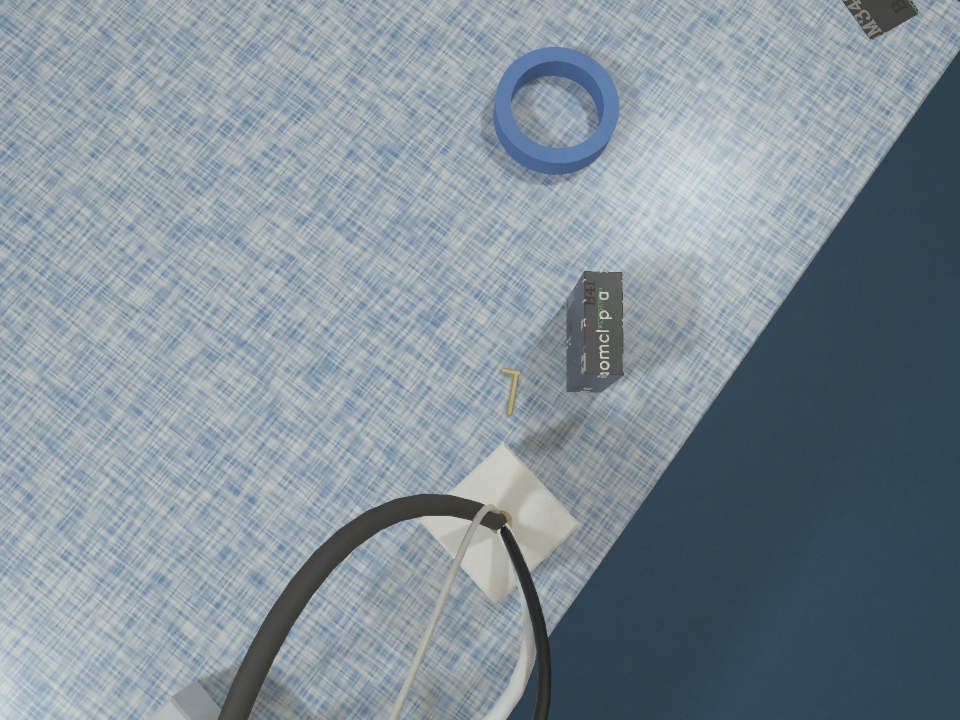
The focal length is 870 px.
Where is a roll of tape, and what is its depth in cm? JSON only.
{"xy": [575, 72], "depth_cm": 71.8}
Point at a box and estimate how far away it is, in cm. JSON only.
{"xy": [595, 332], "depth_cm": 60.6}
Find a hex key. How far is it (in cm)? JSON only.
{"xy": [512, 389], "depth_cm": 67.8}
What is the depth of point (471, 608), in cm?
65.0
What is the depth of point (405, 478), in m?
0.665
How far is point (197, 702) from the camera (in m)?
0.600
